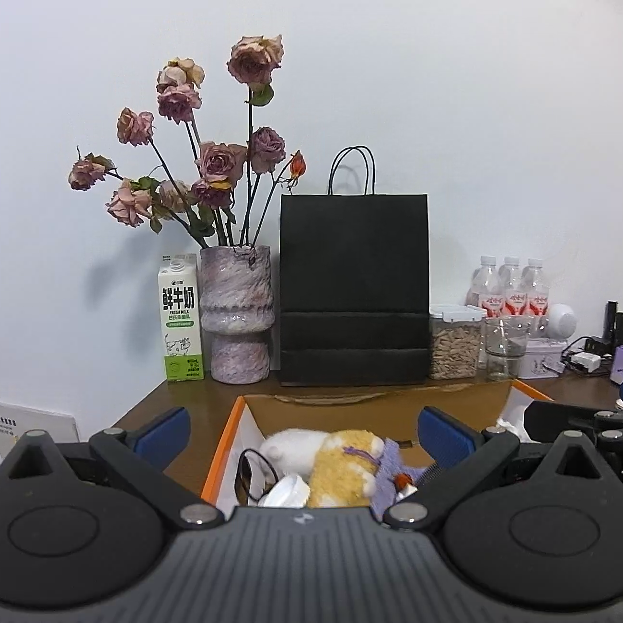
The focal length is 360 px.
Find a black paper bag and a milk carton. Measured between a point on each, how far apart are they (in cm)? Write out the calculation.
Black paper bag: pixel (354, 256), depth ~ 57.6 cm
Milk carton: pixel (178, 286), depth ~ 60.8 cm
Gap in the image plane ~ 30.8 cm
Depth gap = 60.8 - 57.6 = 3.2 cm
Distance = sqrt(gap in the image plane**2 + depth gap**2) = sqrt(30.8**2 + 3.2**2) = 31.0 cm
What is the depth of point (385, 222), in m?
0.56
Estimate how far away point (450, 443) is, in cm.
11.0
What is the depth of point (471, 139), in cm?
62.6
